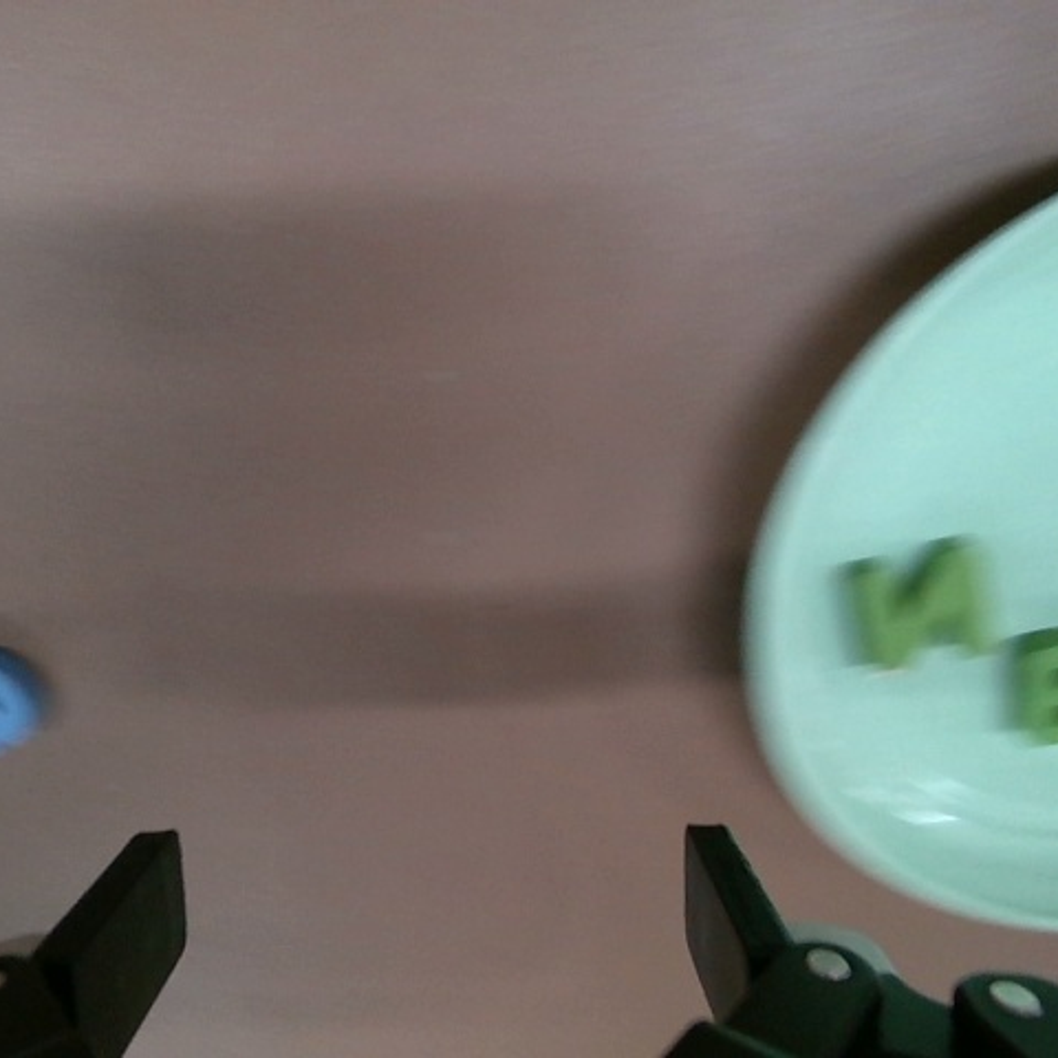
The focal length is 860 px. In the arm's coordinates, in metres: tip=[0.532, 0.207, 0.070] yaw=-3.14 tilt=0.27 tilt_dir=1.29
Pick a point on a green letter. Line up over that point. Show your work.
Green letter: at (937, 605)
Going straight down, the gripper lands at: (468, 651)
Error right in the image: about 0.118 m
Error up in the image: about 0.021 m
Image right, in the arm's axes = (cos(yaw), sin(yaw)) = (cos(-3.14), sin(-3.14)) = (-1.000, -0.002)
Image up, in the arm's axes = (-sin(yaw), cos(yaw)) = (0.002, -1.000)
Move = error right * image right + error up * image up = 0.118 * (-1.000, -0.002) + 0.021 * (0.002, -1.000) = (-0.118, -0.021) m
Target = tip + move = (0.532, 0.207) + (-0.118, -0.021) = (0.414, 0.186) m
Distance to move = sqrt((-0.118)^2 + (-0.021)^2) = 0.120 m
Lined up already (within 0.02 m)? 0.120 >= 0.02, so no
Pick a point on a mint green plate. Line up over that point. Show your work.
Mint green plate: at (997, 772)
Going straight down, the gripper lands at: (468, 651)
Error right in the image: about 0.145 m
Error up in the image: about -0.032 m
Image right, in the arm's axes = (cos(yaw), sin(yaw)) = (cos(-3.14), sin(-3.14)) = (-1.000, -0.002)
Image up, in the arm's axes = (-sin(yaw), cos(yaw)) = (0.002, -1.000)
Move = error right * image right + error up * image up = 0.145 * (-1.000, -0.002) + (-0.032) * (0.002, -1.000) = (-0.145, 0.032) m
Target = tip + move = (0.532, 0.207) + (-0.145, 0.032) = (0.387, 0.239) m
Distance to move = sqrt((-0.145)^2 + 0.032^2) = 0.148 m
Lined up already (within 0.02 m)? 0.148 >= 0.02, so no
